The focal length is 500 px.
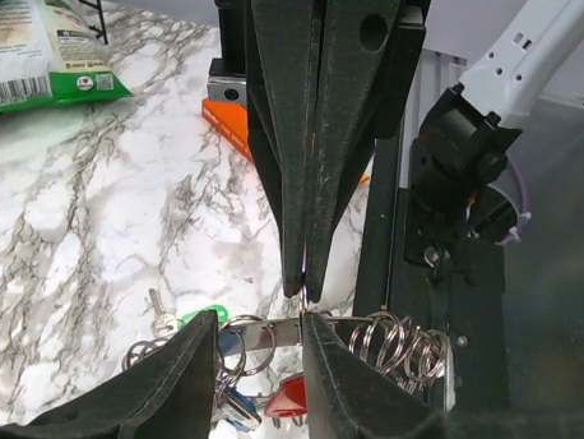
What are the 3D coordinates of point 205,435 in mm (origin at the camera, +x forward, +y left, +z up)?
(119, 21, -54)

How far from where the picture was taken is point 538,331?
20.34 inches

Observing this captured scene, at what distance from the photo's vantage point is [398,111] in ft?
0.649

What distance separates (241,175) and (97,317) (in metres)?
0.231

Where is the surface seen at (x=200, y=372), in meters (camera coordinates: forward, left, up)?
(0.113, 0.021, -0.035)

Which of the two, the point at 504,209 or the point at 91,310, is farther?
the point at 504,209

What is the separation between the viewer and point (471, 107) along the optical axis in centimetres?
48.7

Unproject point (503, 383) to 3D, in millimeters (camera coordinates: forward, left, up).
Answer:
(473, -204, -158)

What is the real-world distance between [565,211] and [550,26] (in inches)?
11.19

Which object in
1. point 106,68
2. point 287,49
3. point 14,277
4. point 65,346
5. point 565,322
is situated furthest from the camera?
point 106,68

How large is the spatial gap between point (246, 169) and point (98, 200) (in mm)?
171

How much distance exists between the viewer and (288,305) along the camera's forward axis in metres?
0.493

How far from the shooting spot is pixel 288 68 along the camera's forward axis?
0.484 ft

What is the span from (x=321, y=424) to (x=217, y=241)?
0.449 meters

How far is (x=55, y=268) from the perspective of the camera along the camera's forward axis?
0.478 meters

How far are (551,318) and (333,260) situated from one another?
241 millimetres

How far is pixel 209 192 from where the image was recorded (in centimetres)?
56.7

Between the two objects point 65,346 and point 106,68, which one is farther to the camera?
point 106,68

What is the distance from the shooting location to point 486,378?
0.473m

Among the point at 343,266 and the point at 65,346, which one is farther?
the point at 343,266

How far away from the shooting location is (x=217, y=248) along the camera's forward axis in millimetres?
521

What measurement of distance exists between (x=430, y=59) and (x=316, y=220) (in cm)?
71.0

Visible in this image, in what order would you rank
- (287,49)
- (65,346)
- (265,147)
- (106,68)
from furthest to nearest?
(106,68), (65,346), (265,147), (287,49)
